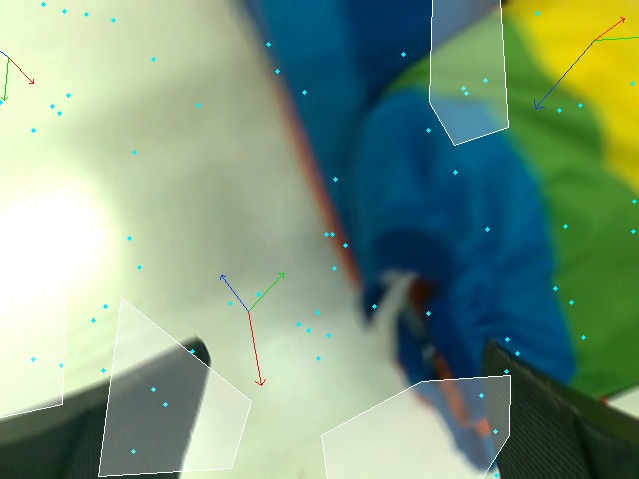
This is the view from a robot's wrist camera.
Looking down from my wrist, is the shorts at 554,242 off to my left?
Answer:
no
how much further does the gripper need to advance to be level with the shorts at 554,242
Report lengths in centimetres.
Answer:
around 8.8 cm
